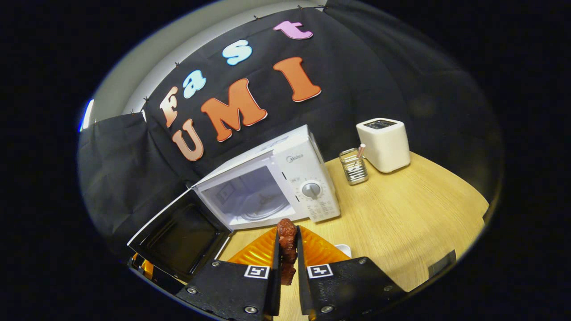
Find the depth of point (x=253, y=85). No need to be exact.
65 centimeters
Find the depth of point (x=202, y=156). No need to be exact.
86 centimeters
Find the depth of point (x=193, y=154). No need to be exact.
86 centimeters
